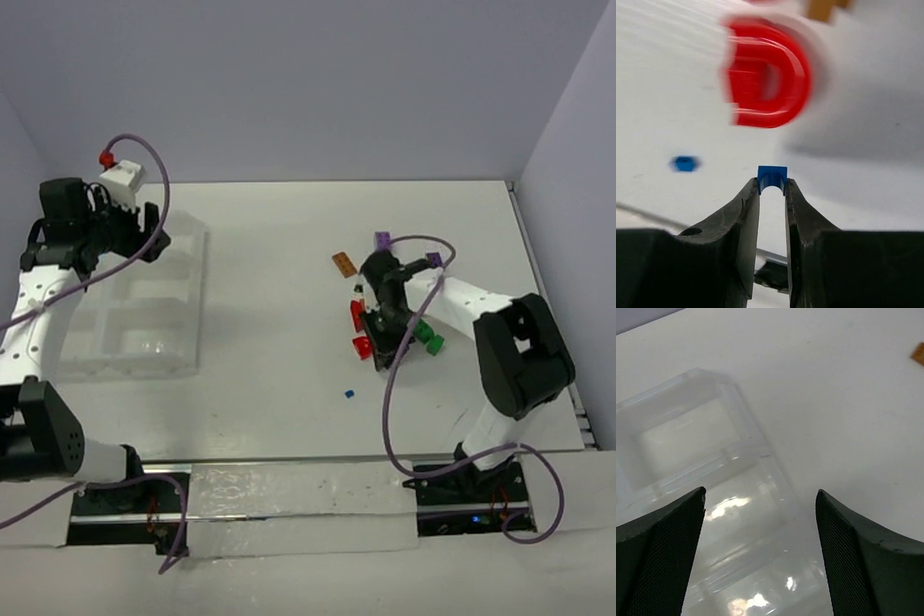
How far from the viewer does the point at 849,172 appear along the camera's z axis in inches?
6.67

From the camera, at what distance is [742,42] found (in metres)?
0.111

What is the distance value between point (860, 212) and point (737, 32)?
161 millimetres

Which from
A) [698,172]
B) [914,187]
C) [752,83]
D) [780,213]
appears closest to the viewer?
[780,213]

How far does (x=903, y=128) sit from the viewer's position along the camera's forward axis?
0.135m

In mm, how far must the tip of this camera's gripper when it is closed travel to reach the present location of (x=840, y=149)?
48

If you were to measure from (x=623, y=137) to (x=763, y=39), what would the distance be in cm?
14.1

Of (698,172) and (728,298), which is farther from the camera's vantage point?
(698,172)

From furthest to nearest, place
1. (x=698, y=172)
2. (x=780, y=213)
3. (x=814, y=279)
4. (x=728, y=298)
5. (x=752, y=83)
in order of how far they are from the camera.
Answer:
(x=698, y=172) → (x=752, y=83) → (x=780, y=213) → (x=728, y=298) → (x=814, y=279)

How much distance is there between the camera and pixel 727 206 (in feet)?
0.331

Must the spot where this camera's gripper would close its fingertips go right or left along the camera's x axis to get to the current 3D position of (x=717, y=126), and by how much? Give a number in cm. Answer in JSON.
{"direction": "left", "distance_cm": 3.5}

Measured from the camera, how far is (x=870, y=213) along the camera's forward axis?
199 mm

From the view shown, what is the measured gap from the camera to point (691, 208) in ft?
0.832

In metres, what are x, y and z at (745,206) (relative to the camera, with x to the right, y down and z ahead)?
(-0.010, 0.021, 0.100)

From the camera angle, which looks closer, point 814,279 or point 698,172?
point 814,279

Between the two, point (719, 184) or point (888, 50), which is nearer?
point (888, 50)

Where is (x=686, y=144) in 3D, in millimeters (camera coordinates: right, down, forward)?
(-60, -7, 183)

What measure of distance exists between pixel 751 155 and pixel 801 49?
0.285ft

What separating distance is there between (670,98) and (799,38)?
86mm

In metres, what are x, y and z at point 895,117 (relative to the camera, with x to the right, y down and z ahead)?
(0.067, -0.019, 0.131)

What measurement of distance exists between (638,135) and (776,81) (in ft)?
0.395

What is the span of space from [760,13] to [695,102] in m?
0.067

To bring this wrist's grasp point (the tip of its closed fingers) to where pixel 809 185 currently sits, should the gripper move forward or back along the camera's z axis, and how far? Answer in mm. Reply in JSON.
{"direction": "forward", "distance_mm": 39}

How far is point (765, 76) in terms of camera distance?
0.383ft

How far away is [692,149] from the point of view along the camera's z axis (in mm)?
186

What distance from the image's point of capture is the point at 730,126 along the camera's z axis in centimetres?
16.1

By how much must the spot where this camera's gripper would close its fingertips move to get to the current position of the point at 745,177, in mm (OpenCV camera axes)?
(-20, 0, 48)
